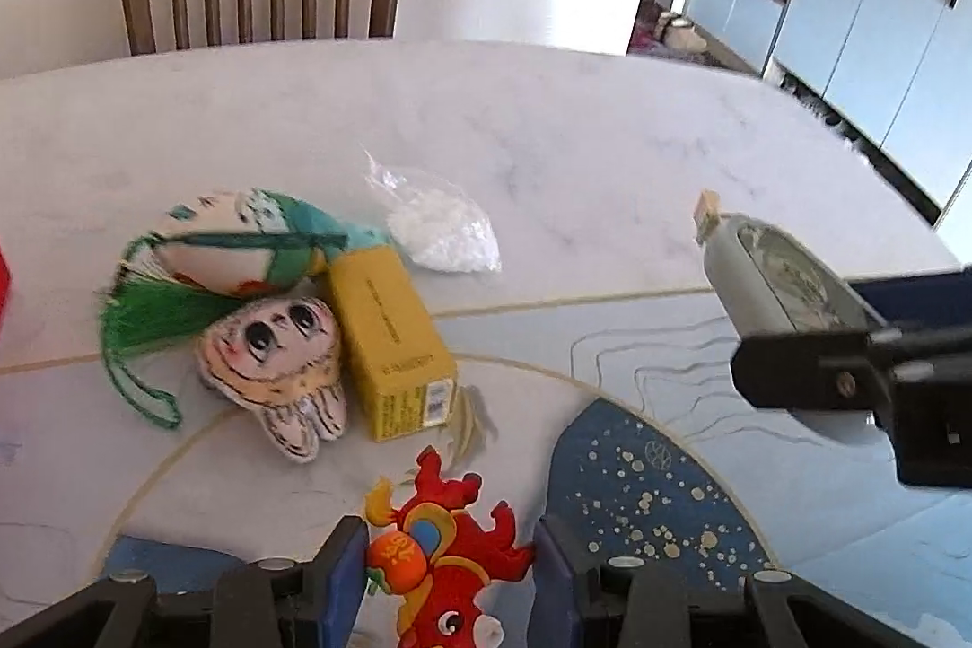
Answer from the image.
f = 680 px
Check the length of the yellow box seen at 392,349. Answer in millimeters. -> About 76mm
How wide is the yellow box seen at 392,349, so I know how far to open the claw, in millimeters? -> About 33mm
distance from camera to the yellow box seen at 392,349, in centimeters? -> About 23.4cm
